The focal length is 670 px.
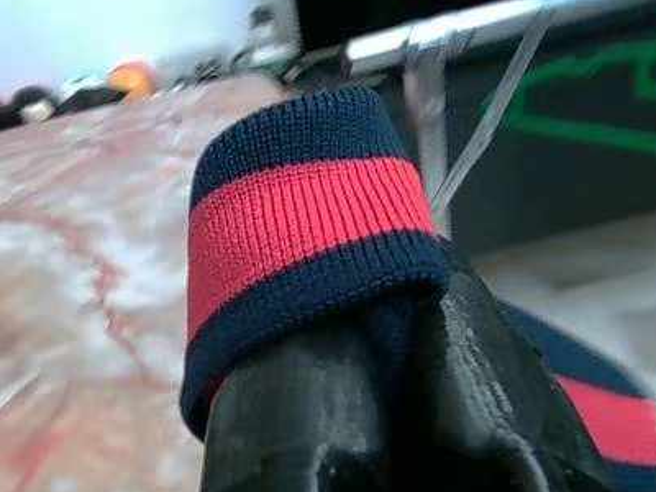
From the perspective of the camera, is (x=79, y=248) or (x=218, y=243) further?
(x=79, y=248)

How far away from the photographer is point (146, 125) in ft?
2.506

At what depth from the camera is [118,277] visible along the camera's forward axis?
0.429 m

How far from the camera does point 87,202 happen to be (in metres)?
0.560

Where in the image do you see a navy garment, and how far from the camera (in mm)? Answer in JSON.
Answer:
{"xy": [302, 215], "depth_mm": 66}

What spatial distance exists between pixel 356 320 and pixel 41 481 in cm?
25.9

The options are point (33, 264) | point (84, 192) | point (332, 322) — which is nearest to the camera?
point (332, 322)

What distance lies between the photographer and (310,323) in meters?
0.060

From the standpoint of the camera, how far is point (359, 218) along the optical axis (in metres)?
0.065

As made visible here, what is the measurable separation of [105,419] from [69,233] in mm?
246

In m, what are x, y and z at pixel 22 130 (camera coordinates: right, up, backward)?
(-0.396, 0.151, -0.827)

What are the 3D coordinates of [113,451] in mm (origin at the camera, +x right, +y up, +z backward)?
(-95, -91, -281)

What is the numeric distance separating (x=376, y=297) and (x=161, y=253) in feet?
1.345

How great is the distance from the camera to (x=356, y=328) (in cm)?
6.2

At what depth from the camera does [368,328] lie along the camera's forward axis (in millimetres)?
63

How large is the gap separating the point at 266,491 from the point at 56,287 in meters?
0.401

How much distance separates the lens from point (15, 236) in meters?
0.514

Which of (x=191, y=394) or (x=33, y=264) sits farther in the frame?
(x=33, y=264)
